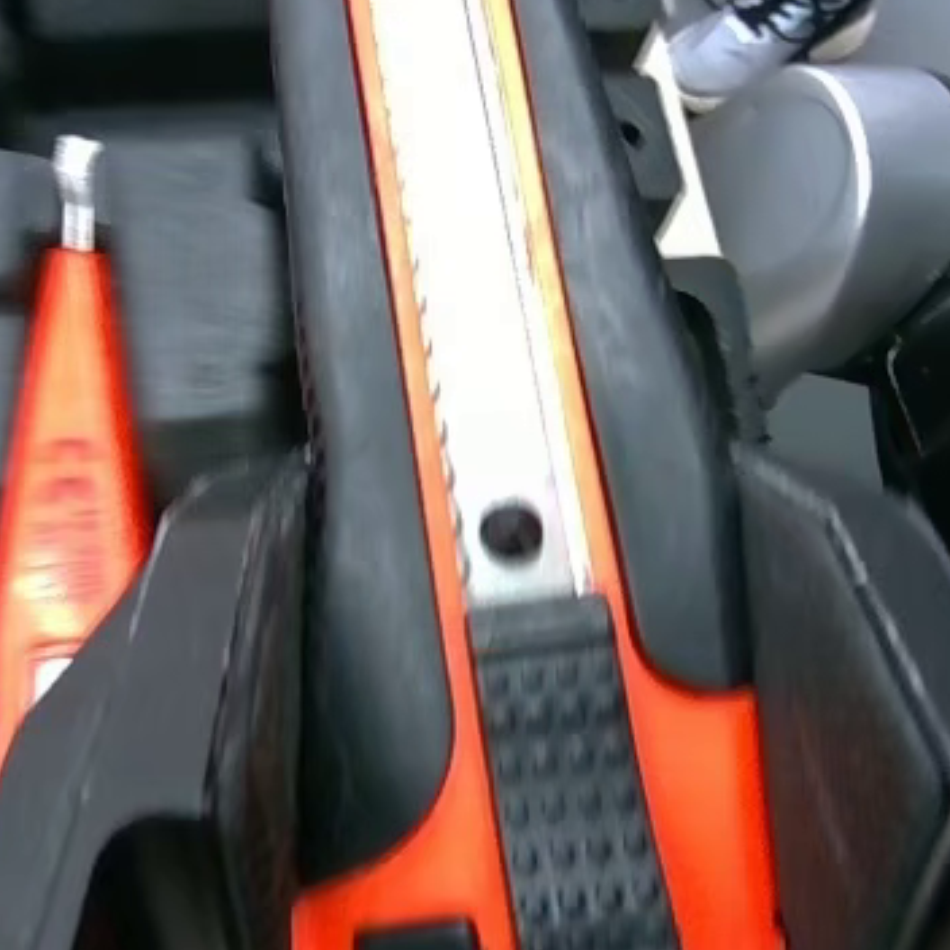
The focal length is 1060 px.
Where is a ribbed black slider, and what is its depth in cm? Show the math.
Position in the image: (551, 792)
Endpoints: (500, 830), (646, 806)
Size in the image = sqrt((646 - 500)^2 + (830 - 806)^2) = 148 px
Real size ≈ 1.1 cm
Depth = focal length * real size / size in the image = 1060 * 1.1 / 148 = 7.9 cm
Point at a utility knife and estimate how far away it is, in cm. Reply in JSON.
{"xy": [484, 411], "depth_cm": 9.8}
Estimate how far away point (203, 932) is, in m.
0.062
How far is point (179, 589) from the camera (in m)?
0.071
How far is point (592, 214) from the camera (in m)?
0.104
